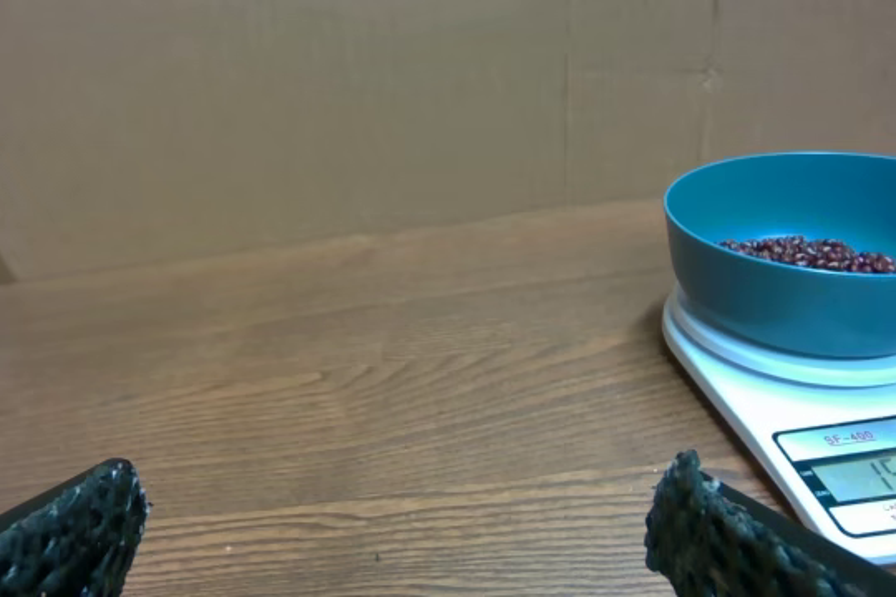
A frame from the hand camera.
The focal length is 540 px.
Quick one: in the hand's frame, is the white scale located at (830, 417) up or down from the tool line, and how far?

Go 3.9 in down.

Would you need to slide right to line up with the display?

Yes

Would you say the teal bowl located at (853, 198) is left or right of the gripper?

Pretty sure it's right.

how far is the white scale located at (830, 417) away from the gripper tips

That's about 10.9 in.

